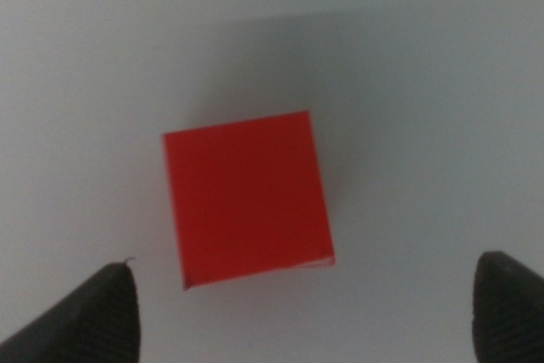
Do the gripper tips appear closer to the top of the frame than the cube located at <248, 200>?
no
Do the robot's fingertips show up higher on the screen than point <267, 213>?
no
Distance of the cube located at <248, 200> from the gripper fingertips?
6.5 cm
